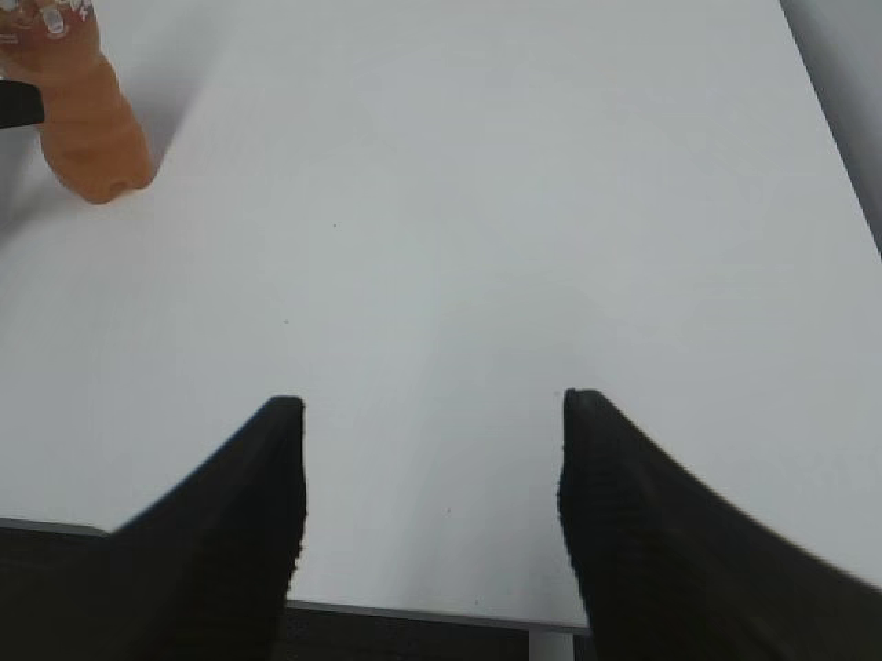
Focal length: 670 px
My fingers vs the bottle seen at (93,141): how far apart, left to right?
=> Left 8.0 in.
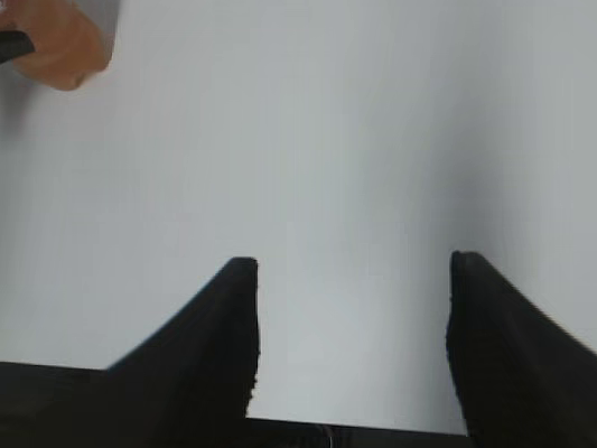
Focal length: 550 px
My fingers vs the bottle: how far apart, left to right?
=> Left 7.5 in.
